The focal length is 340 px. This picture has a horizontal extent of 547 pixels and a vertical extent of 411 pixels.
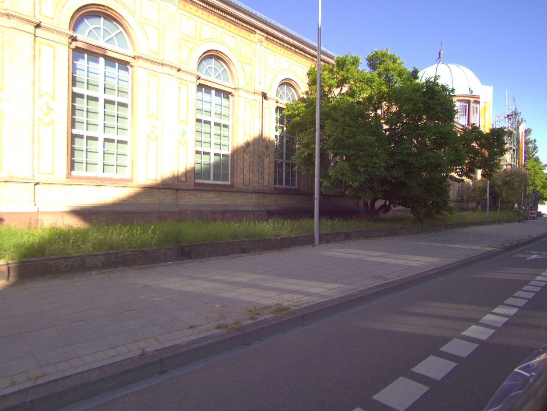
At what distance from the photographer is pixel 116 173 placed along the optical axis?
12274 mm

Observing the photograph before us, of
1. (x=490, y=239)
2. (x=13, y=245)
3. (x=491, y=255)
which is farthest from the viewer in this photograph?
(x=490, y=239)

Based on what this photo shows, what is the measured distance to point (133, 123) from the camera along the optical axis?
1249cm

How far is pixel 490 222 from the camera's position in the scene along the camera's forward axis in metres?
25.4

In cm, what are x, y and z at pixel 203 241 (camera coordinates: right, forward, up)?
(-165, 783, -80)

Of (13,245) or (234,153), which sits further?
(234,153)

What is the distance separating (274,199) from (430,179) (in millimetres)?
8391

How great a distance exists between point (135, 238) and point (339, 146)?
28.2 feet

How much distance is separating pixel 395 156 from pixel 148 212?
39.5ft

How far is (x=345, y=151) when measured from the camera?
1297 cm

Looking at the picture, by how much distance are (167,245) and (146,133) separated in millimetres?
7073

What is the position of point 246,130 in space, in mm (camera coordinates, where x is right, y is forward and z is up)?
(-1322, 16351, 3484)

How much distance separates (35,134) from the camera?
33.2ft

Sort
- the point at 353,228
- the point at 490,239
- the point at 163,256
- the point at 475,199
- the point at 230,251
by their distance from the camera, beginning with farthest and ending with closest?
the point at 475,199 > the point at 490,239 > the point at 353,228 > the point at 230,251 > the point at 163,256

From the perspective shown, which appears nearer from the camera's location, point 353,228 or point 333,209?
point 353,228

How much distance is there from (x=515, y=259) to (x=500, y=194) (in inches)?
1211

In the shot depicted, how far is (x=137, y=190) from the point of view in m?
12.5

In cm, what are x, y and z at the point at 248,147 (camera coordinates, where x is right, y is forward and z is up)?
(-126, 1645, 272)

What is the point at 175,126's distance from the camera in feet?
44.7

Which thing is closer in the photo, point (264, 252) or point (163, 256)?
point (163, 256)

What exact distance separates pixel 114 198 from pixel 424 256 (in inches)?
401

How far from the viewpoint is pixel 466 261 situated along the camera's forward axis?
9.09 m

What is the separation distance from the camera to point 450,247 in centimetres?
1127
